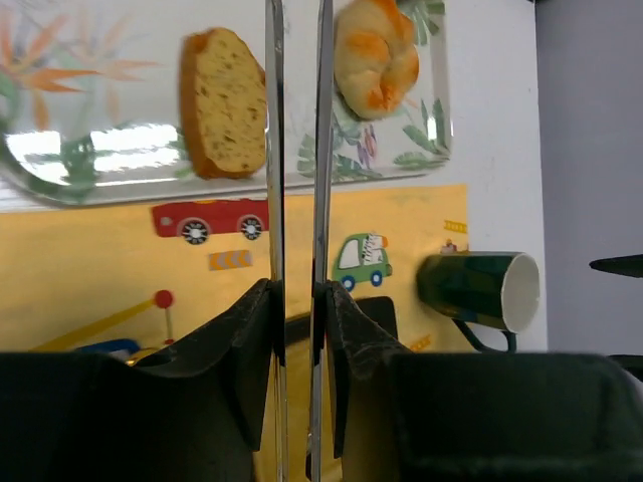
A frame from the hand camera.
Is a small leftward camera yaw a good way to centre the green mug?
no
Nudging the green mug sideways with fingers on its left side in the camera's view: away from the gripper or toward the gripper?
away from the gripper
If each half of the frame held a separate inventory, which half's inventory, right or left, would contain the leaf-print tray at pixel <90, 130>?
left
